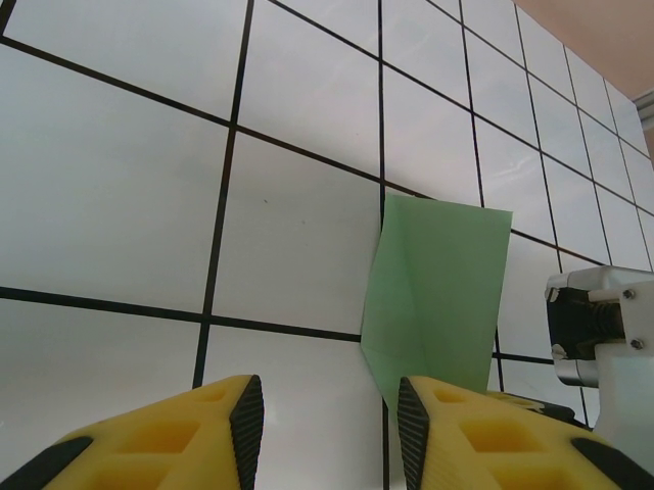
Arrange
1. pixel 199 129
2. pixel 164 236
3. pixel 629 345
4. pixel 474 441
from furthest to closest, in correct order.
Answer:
1. pixel 199 129
2. pixel 164 236
3. pixel 629 345
4. pixel 474 441

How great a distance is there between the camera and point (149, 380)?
0.514 ft

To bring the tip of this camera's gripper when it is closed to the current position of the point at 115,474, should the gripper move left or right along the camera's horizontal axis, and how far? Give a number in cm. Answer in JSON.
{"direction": "left", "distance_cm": 3.2}

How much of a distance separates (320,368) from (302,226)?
0.073 m

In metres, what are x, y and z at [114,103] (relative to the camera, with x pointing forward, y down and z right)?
(0.179, -0.064, -0.094)

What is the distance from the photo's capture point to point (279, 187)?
0.214m

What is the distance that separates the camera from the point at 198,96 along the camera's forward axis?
0.666ft

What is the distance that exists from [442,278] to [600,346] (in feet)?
0.339

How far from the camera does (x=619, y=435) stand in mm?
141

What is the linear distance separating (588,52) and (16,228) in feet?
2.176

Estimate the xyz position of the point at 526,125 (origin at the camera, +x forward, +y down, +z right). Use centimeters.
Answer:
(39.1, -11.9, 19.6)

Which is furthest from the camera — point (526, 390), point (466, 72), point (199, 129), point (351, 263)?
point (466, 72)

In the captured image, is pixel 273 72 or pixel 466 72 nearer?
pixel 273 72

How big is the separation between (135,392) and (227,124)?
0.133m

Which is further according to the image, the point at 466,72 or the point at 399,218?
the point at 466,72

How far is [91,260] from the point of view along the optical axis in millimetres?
157

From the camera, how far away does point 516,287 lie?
1.004 ft

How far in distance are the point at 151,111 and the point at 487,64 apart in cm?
32.5

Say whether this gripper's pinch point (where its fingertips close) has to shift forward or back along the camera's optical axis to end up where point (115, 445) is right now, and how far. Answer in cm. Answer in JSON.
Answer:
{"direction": "back", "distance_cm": 3.1}

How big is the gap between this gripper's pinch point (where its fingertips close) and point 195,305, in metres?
0.099

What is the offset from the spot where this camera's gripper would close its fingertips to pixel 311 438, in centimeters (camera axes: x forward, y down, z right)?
(9.2, 5.4, -0.8)

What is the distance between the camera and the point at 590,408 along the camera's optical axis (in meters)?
0.315

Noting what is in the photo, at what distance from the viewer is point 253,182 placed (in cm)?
20.7

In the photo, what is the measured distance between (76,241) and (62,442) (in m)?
0.112

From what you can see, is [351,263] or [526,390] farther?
[526,390]

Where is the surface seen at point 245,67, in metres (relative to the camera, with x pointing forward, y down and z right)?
(0.224, -0.100, -0.044)

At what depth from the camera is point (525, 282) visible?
315mm
